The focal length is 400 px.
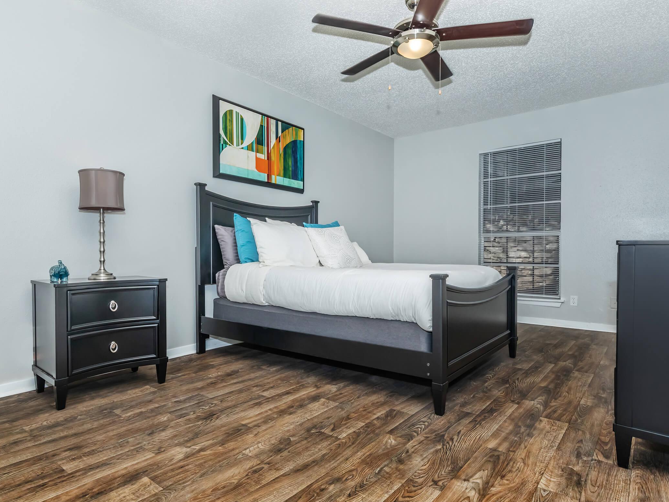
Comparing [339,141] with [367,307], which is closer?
[367,307]

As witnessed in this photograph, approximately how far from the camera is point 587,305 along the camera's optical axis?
14.1 feet

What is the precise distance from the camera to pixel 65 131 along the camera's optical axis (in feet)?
8.69

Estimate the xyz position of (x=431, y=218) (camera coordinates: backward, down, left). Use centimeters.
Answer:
(-549, -45, -133)

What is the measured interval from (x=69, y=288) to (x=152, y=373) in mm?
885

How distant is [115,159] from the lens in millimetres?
2891

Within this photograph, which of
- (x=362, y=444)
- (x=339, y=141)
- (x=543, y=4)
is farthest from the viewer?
(x=339, y=141)

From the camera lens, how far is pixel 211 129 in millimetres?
3505

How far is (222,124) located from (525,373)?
122 inches

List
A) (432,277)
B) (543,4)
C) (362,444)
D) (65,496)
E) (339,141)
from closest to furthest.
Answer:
(65,496) → (362,444) → (432,277) → (543,4) → (339,141)

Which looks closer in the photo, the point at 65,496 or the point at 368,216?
the point at 65,496

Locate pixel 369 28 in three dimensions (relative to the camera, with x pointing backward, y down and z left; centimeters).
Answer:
(-225, -123, -19)

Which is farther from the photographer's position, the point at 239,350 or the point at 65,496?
the point at 239,350

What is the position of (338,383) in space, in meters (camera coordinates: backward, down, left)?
(-2.56, 0.84, -0.03)

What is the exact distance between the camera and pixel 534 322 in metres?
4.67

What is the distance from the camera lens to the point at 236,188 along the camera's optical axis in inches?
147

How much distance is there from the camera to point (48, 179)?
257 centimetres

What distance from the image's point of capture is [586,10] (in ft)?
8.77

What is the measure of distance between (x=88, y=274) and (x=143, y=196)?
2.19ft

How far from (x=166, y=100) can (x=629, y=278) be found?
10.6 feet

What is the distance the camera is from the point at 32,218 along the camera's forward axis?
8.22ft

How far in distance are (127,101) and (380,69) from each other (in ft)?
6.81

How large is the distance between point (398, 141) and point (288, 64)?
263 cm
